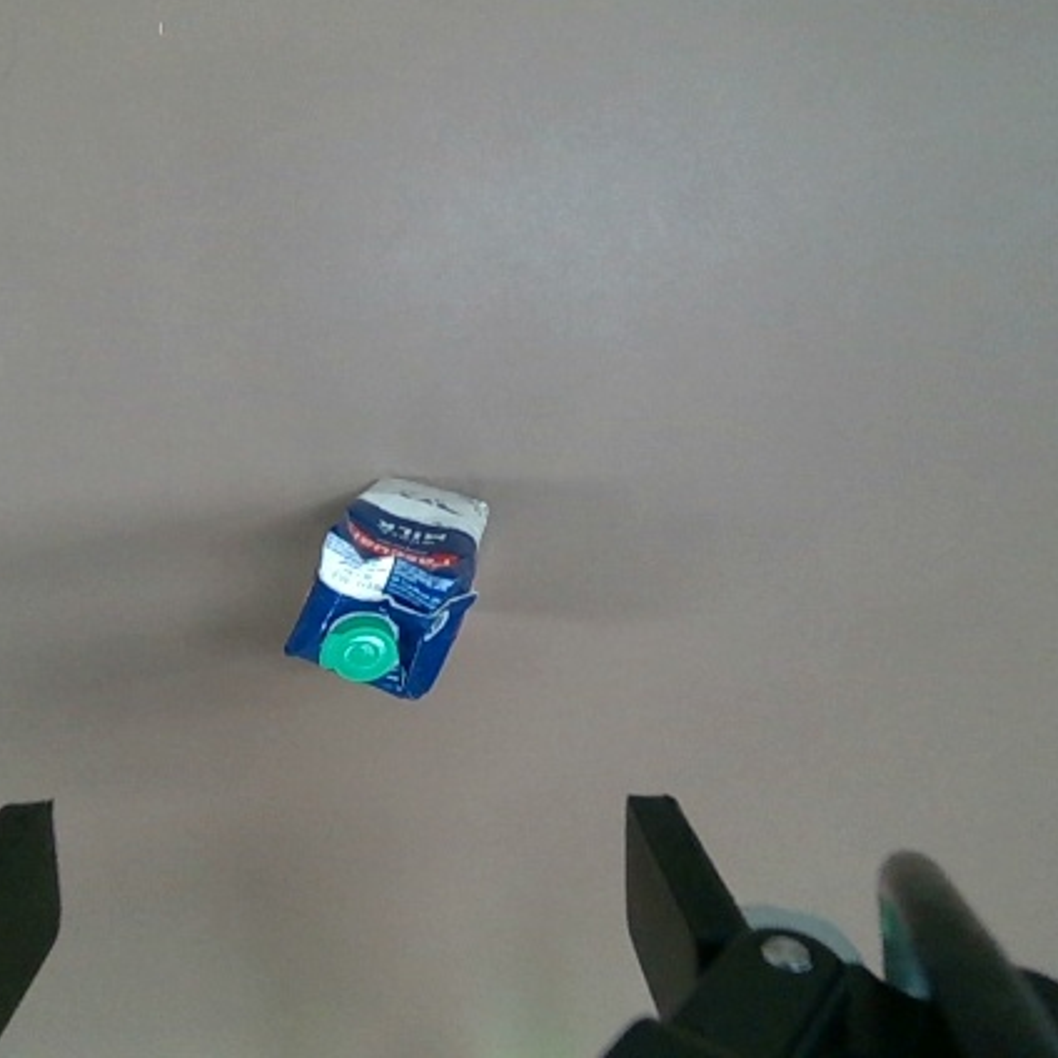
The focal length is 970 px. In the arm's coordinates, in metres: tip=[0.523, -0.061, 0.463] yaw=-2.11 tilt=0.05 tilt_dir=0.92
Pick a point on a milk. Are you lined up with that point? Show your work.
Milk: at (393, 590)
Spot straight below the gripper: (416, 480)
Gap right in the image ≈ -0.006 m
Gap up in the image ≈ -0.027 m
Image right, in the arm's axes = (cos(yaw), sin(yaw)) = (cos(-2.11), sin(-2.11)) = (-0.513, -0.858)
Image up, in the arm's axes = (-sin(yaw), cos(yaw)) = (0.858, -0.513)
Move = gap right · image right + gap up · image up = -0.006 · (-0.513, -0.858) + (-0.027) · (0.858, -0.513) = (-0.020, 0.019) m
Target = tip + move = (0.523, -0.061) + (-0.020, 0.019) = (0.503, -0.042) m
Length of the move = √((-0.020)² + 0.019²) = 0.028 m
Lined up (within 0.02 m)? 0.028 ≥ 0.02, so no
